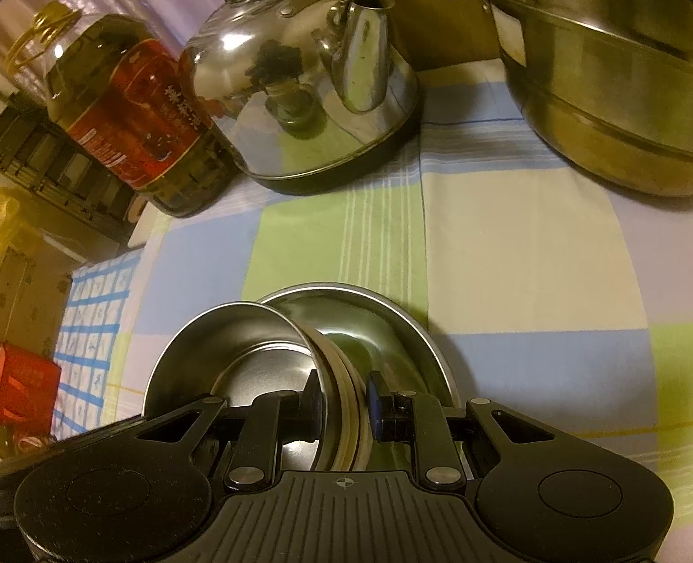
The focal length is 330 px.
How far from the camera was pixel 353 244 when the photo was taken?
28.4 centimetres

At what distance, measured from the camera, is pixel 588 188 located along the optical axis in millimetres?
217

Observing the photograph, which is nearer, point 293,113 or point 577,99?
point 577,99

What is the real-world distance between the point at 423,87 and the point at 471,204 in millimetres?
189

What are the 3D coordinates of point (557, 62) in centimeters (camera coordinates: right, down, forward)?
(14.0, -14.7, 15.2)

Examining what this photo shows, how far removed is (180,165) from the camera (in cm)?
33.7

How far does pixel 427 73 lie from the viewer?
353mm

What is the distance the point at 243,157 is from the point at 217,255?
0.362 feet

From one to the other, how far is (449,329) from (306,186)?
0.195 metres

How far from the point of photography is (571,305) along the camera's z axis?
191 millimetres

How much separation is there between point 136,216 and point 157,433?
1.968m

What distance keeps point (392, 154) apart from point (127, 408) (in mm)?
398

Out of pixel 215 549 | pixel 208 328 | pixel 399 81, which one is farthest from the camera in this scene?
pixel 399 81

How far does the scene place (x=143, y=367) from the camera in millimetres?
321

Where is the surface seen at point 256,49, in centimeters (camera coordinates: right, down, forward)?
(-6.9, -18.3, 20.9)

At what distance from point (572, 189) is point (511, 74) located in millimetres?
109

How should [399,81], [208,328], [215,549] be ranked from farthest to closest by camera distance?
[399,81] > [208,328] > [215,549]

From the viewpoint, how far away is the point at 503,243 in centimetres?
23.1

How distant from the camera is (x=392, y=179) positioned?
300mm

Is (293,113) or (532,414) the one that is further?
(293,113)

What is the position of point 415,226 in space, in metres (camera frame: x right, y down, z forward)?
(0.056, -0.046, 0.268)

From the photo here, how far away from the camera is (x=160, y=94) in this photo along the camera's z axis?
0.904 feet

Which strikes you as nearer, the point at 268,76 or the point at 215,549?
the point at 215,549
